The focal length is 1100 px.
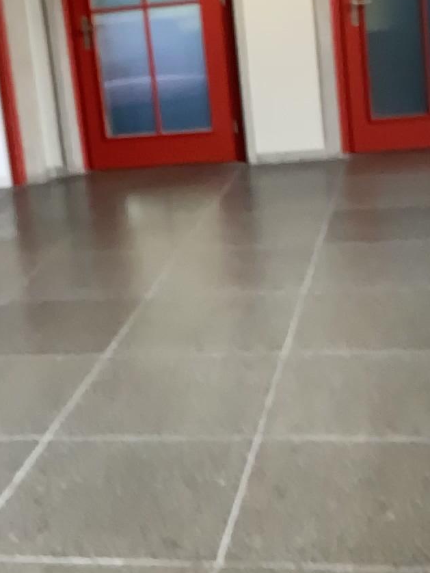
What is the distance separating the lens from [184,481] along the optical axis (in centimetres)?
325

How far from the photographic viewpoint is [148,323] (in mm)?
4496

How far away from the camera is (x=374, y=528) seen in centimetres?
293

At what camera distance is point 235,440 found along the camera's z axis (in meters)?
3.46

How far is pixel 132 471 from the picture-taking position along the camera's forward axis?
3.34 metres
